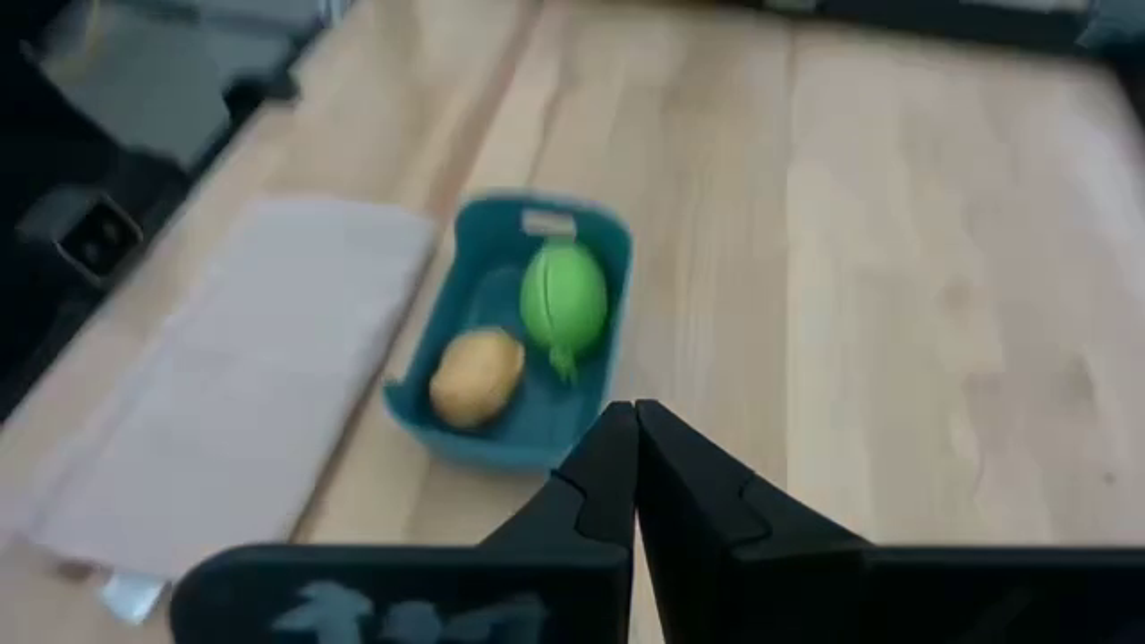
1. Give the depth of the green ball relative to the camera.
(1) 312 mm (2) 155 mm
(1)
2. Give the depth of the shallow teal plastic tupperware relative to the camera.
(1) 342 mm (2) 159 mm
(1)
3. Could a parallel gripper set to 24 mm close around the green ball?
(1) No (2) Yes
(1)
